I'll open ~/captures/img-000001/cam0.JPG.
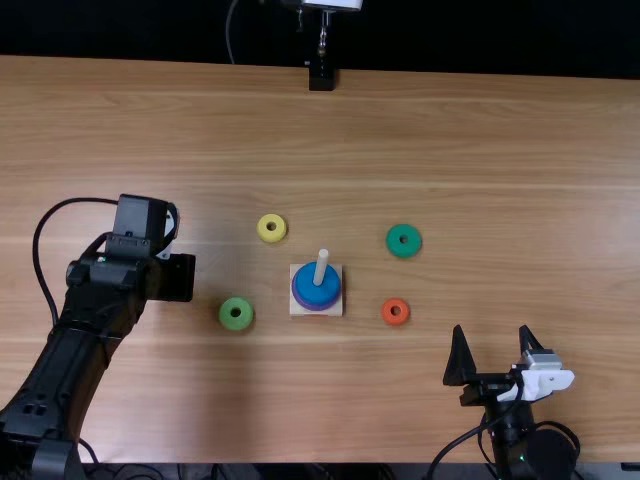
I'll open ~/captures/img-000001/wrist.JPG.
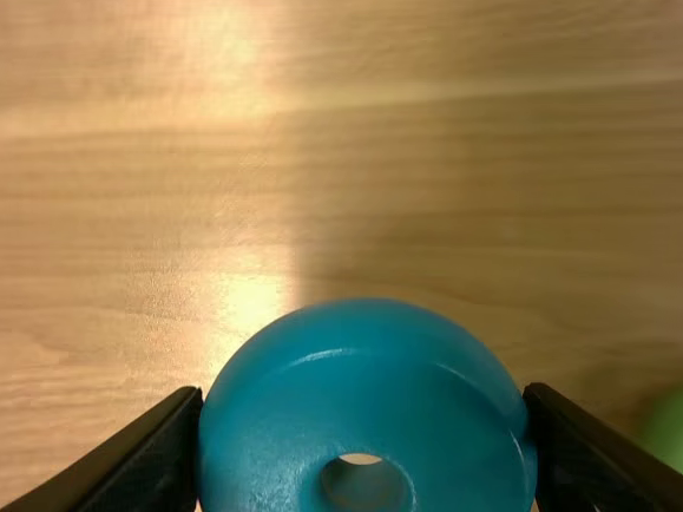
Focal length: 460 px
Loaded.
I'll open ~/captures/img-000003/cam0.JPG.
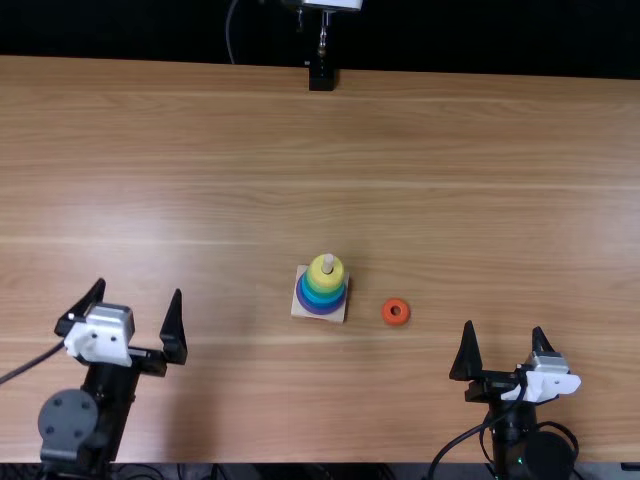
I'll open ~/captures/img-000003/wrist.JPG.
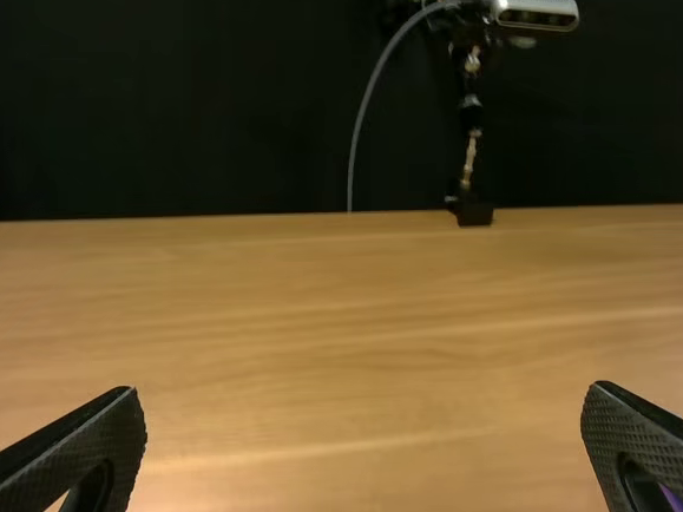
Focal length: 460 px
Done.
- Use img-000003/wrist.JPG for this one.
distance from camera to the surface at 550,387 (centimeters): 37.9
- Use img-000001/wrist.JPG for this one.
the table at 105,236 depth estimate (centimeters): 15.7
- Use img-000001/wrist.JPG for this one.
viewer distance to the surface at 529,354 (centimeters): 15.2
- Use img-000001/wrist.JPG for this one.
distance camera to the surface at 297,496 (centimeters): 8.0
